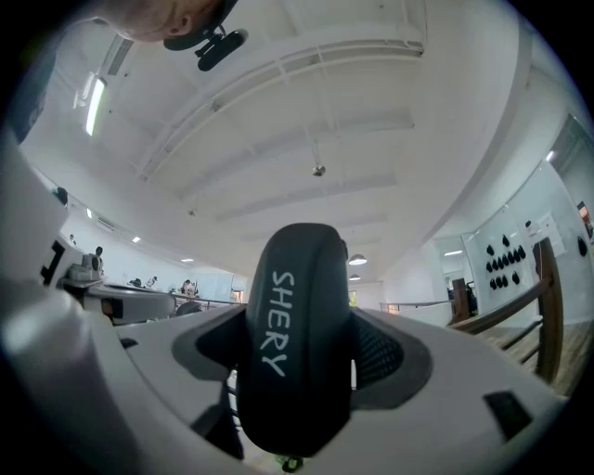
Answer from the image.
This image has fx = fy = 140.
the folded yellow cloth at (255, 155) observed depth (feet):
Not found.
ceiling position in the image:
(316, 111)
